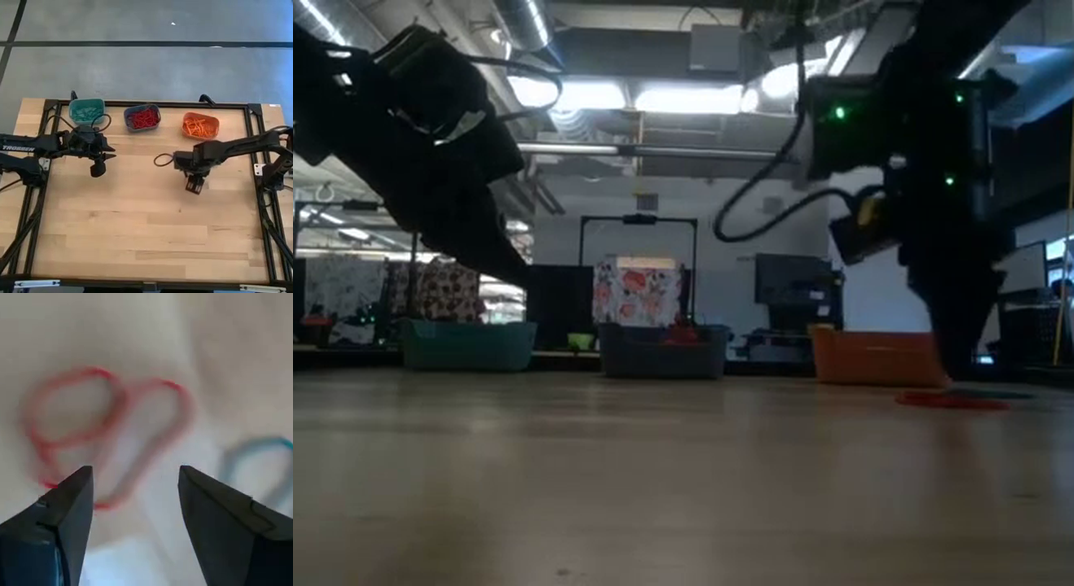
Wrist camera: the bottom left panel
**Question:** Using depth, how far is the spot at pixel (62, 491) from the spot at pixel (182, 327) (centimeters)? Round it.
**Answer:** ~8 cm

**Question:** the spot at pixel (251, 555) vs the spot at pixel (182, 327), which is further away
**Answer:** the spot at pixel (182, 327)

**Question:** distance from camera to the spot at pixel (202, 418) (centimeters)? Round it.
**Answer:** ~13 cm

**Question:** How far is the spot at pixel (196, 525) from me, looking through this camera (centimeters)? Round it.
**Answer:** ~9 cm

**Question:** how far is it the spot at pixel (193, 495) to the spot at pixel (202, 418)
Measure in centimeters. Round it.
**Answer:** ~4 cm

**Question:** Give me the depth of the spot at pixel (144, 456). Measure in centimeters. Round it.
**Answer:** ~13 cm

